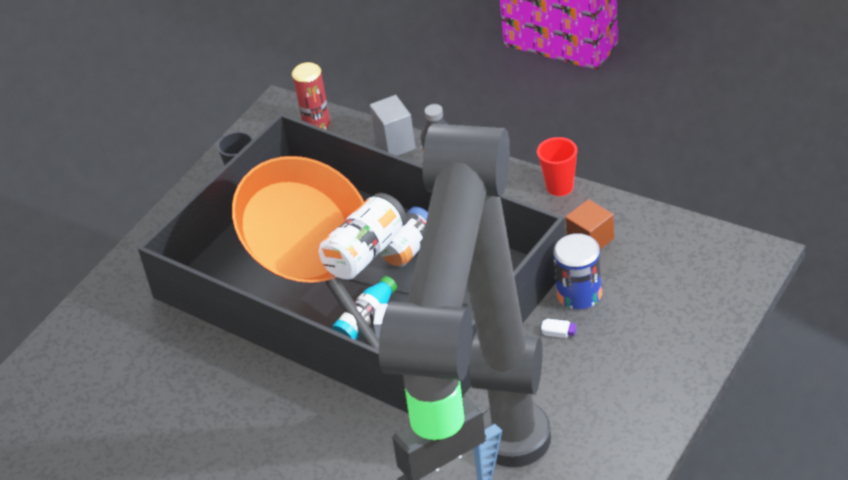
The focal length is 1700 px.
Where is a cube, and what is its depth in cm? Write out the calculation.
Pixel: (591, 223)
Edges: (570, 213), (613, 238)
Apparent size = sqrt((613 - 570)^2 + (238 - 213)^2) = 50 px
Actual size: about 8.9 cm
Depth = focal length * actual size / apparent size = 1700 * 8.9 / 50 = 302.6 cm
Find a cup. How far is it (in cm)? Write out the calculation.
Pixel: (558, 165)
Edges: (557, 138), (557, 195)
Apparent size = 195 - 138 = 57 px
Actual size: about 10.1 cm
Depth = focal length * actual size / apparent size = 1700 * 10.1 / 57 = 301.2 cm
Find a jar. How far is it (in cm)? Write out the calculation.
Pixel: (362, 236)
Edges: (327, 269), (397, 202)
Apparent size = sqrt((397 - 327)^2 + (269 - 202)^2) = 97 px
Actual size: about 16.6 cm
Depth = focal length * actual size / apparent size = 1700 * 16.6 / 97 = 290.9 cm
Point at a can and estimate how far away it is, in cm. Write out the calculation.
Pixel: (577, 271)
Edges: (575, 234), (579, 309)
Apparent size = sqrt((579 - 575)^2 + (309 - 234)^2) = 75 px
Actual size: about 12.6 cm
Depth = focal length * actual size / apparent size = 1700 * 12.6 / 75 = 285.6 cm
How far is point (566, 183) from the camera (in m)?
3.002
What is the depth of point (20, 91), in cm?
443.6
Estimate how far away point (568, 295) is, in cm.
279.6
